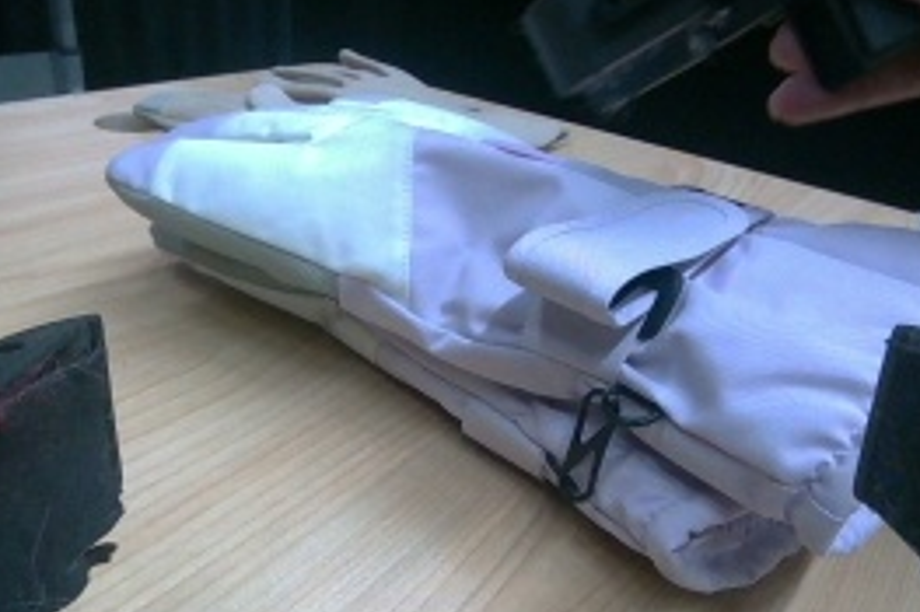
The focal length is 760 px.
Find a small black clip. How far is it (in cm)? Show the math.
Location: (631, 410)
Edge pixels: (558, 480), (634, 393)
Apparent size = sqrt((634 - 558)^2 + (480 - 393)^2) = 116 px
True size ≈ 2.8 cm
Distance from the camera = focal length * true size / apparent size = 760 * 2.8 / 116 = 18.3 cm
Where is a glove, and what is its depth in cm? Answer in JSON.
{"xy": [641, 330], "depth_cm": 18.1}
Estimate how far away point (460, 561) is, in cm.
17.7
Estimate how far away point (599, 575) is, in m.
0.176
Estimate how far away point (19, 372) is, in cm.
6.9
